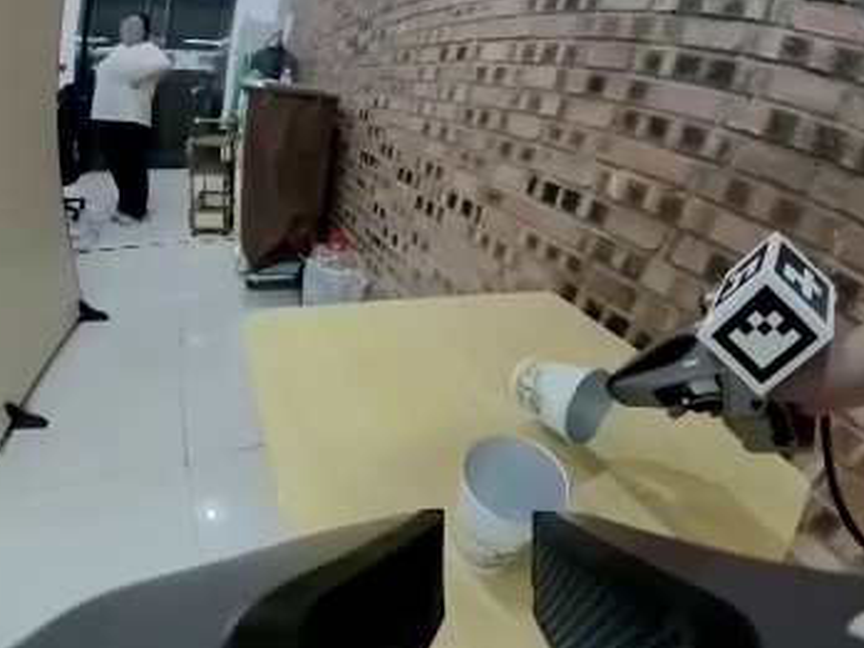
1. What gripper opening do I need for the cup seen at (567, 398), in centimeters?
6.8 cm wide.
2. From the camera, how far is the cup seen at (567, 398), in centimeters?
34.7 cm from the camera.
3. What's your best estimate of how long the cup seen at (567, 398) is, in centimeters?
I'd say 10.4 cm.
